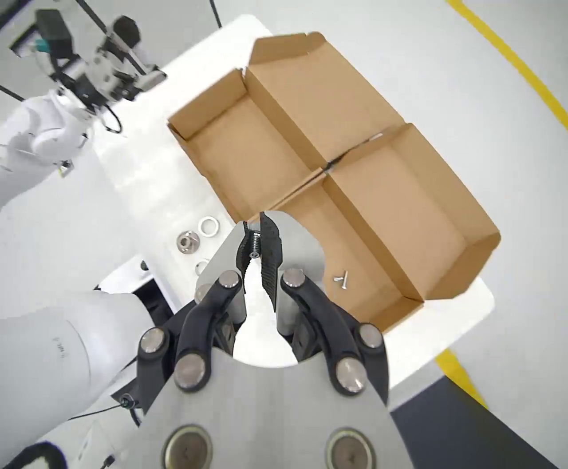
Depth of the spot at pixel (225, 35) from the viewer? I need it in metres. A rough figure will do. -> That's 0.59 metres.
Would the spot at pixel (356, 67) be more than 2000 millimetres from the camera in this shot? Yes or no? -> No.
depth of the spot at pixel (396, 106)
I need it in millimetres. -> Estimated at 1203 millimetres.
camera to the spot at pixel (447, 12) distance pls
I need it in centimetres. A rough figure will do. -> Depth: 120 centimetres.
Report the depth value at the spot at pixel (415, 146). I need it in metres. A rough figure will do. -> Maybe 0.48 metres.
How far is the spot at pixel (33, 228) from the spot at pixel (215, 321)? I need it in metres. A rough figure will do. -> approx 2.09 metres
